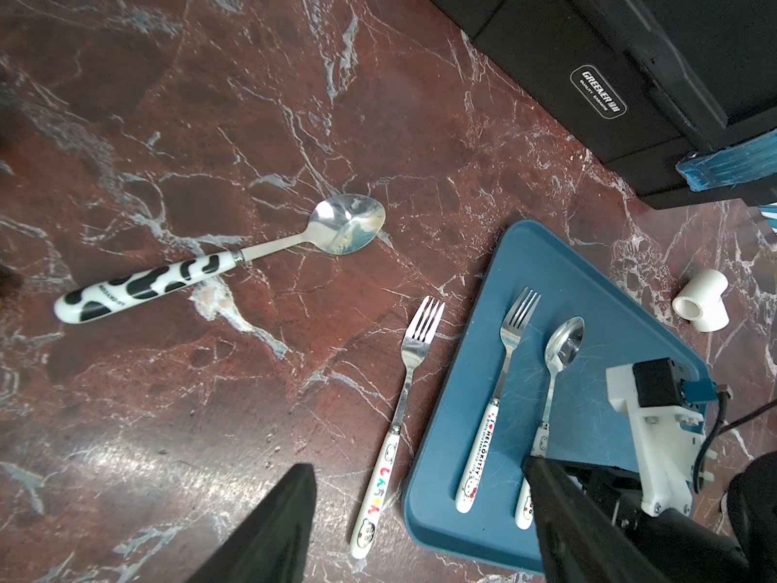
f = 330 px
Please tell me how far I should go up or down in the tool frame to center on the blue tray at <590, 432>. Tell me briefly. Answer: It's 18.5 cm down in the gripper's frame.
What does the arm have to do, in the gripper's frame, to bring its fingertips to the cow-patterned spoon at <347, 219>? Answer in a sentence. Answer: The move is 4.8 cm to the left, 3.2 cm up and 14.3 cm forward.
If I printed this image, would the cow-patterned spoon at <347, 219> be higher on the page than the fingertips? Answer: Yes.
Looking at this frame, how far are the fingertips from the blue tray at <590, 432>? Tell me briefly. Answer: The blue tray is 30.8 cm away.
